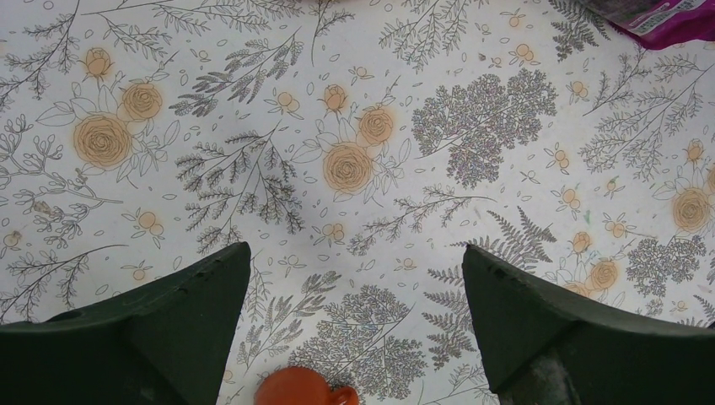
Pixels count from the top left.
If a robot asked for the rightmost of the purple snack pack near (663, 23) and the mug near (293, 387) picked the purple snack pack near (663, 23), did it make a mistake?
no
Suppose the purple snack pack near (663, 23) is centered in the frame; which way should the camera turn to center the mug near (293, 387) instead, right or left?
left
